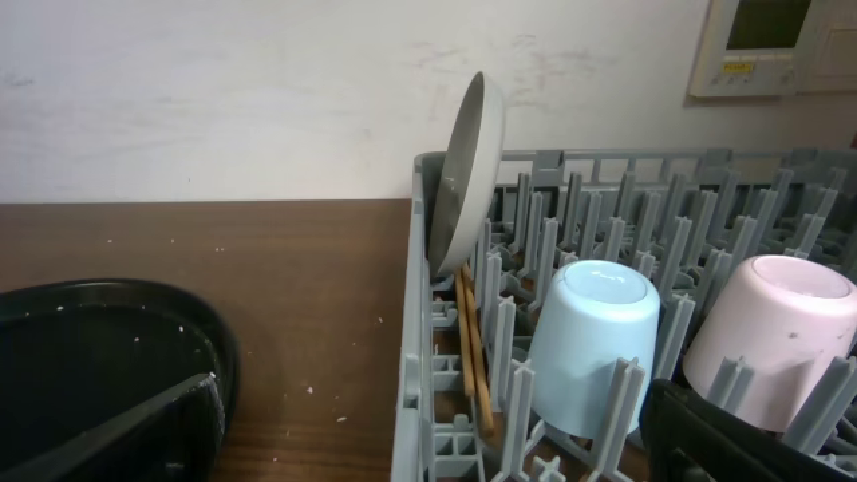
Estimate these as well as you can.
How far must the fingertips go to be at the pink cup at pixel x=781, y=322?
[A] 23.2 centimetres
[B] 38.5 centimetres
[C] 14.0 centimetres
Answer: A
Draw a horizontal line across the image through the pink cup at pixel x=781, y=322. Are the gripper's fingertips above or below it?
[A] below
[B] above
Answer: A
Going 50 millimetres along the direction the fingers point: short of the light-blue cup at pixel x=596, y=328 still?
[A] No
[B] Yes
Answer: B
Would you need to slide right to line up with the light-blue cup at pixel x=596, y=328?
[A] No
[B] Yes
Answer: B
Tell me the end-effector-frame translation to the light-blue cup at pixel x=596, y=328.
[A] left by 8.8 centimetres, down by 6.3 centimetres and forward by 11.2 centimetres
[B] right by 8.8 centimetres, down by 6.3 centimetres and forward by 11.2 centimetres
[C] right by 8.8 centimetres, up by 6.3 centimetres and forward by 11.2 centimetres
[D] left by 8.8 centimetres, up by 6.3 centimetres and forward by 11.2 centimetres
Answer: B
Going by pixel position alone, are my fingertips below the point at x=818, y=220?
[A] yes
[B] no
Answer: A
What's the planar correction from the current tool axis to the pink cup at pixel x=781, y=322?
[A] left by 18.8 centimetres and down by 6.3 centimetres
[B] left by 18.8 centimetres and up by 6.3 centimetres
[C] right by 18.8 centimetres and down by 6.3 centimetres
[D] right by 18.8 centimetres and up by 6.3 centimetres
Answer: C
